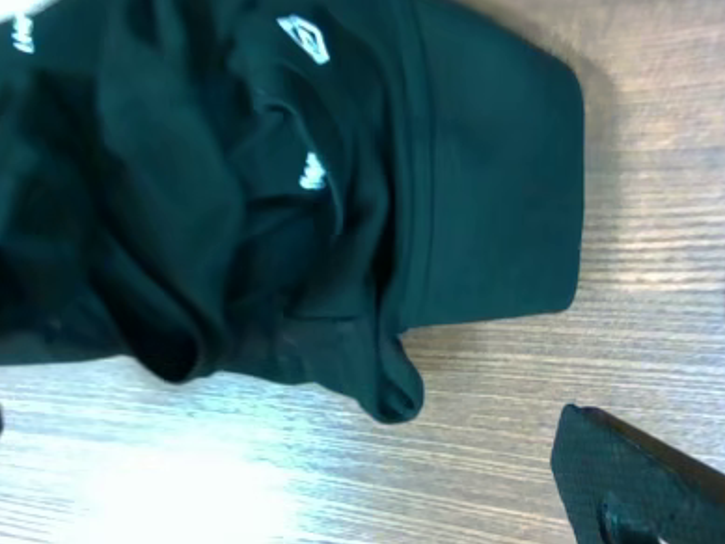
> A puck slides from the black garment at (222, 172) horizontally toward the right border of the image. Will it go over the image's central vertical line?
yes
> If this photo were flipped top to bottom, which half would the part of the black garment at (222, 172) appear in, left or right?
left
